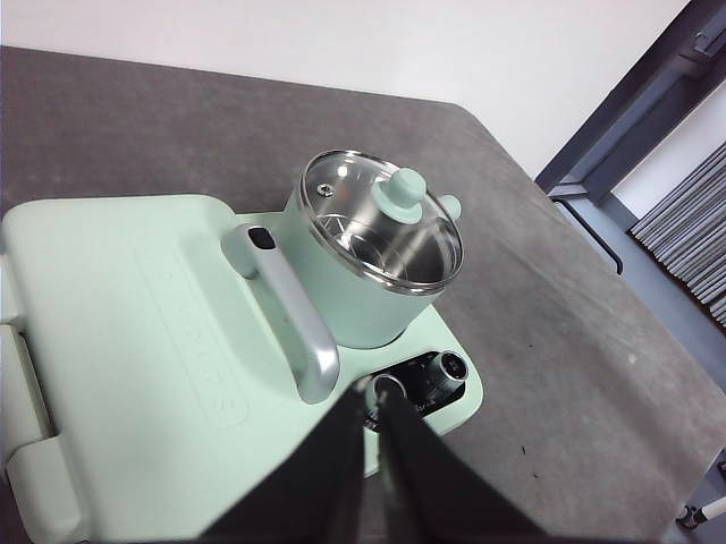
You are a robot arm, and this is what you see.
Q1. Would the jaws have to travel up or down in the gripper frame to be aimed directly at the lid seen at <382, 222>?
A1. It's down in the gripper's frame.

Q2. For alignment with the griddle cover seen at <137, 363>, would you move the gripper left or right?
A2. Looks like left.

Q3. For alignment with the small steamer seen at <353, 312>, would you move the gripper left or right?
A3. Looks like left.

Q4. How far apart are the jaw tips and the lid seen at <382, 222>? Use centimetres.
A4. 31.8 centimetres away.

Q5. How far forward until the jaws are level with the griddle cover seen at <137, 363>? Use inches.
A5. 6.5 inches ahead.

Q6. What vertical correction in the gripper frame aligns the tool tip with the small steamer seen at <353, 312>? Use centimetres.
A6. Move the gripper 10.1 centimetres down.

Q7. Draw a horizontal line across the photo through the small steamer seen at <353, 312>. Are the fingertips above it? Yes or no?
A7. No.

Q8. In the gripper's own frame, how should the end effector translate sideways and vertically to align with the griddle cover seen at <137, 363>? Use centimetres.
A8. You'd move 14.1 centimetres left and 8.8 centimetres down.

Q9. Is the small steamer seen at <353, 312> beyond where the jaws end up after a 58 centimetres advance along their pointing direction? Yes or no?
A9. no

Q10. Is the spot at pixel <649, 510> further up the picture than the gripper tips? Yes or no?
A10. No.

